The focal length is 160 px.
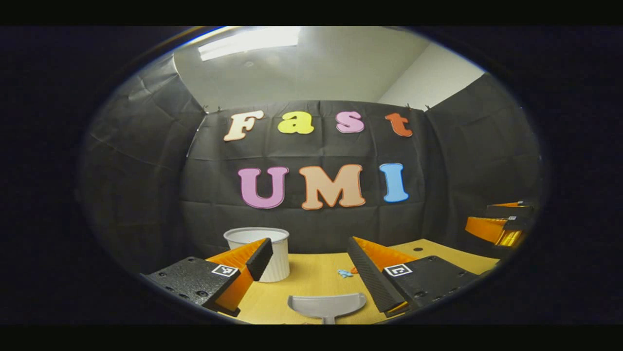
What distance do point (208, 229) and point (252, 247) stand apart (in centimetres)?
72.1

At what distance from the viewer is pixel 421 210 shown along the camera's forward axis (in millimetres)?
660

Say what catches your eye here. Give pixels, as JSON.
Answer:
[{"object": "grey dustpan", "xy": [326, 306]}, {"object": "blue scrap", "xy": [344, 273]}, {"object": "wooden desktop", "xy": [311, 282]}, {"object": "white ribbed garbage bin", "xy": [278, 256]}]

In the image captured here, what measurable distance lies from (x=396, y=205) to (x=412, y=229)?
7.92 inches

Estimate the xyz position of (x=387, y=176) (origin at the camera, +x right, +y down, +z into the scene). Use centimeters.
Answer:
(36.1, -0.8, 66.8)

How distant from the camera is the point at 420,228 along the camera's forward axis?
2.145 feet

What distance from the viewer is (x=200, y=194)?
25.09 inches

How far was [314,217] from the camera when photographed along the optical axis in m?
0.638

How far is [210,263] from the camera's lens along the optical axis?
0.067 m

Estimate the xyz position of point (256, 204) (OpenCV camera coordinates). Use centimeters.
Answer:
(-23.8, 12.9, 64.8)

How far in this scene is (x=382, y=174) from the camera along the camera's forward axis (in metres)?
0.671

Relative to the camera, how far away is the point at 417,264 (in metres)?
0.060

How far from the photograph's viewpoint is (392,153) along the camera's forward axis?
690 mm

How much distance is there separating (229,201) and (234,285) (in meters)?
0.669

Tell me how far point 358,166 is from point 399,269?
2.102 feet
